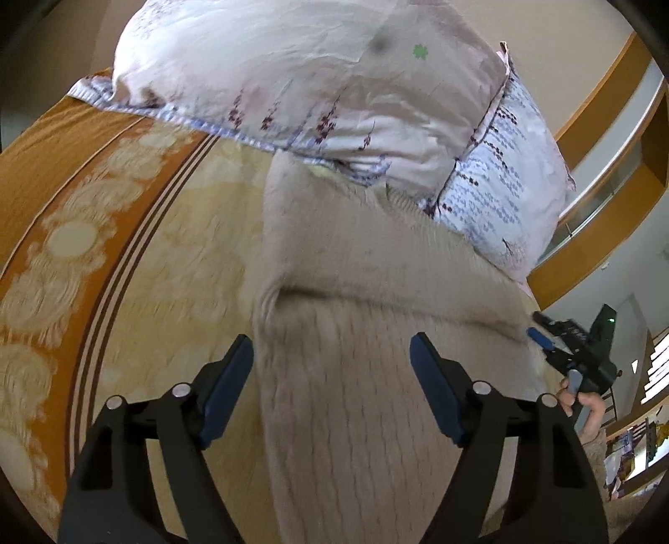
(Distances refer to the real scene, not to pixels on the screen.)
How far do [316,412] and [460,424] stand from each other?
0.09 m

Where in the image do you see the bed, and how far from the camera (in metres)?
(167, 251), 0.145 metres

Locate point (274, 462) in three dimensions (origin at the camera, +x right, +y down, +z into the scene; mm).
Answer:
(-28, 90, 96)

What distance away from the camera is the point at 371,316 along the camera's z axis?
0.20m

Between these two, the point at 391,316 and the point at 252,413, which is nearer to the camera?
the point at 252,413

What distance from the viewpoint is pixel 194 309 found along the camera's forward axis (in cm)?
13.5

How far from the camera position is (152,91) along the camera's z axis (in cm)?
18.2

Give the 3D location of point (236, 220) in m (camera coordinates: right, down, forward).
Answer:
(-0.077, -0.042, 0.193)

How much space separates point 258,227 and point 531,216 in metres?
0.51

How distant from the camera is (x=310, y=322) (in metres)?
0.16

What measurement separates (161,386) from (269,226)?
13.7cm

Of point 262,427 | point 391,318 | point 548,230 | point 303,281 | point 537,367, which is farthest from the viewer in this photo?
point 548,230

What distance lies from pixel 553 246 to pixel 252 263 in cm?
213.7

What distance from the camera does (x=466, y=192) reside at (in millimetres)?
374

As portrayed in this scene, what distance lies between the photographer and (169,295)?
0.13m

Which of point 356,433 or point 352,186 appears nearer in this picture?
point 356,433

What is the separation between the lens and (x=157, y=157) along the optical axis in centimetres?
18.5

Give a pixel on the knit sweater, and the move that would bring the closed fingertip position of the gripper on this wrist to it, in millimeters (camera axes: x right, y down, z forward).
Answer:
(376, 268), offset (41, -39, 106)

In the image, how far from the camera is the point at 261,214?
0.697ft

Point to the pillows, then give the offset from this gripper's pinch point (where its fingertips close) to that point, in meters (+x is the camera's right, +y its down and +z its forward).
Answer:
(301, 80), offset (-0.032, -0.233, 0.078)
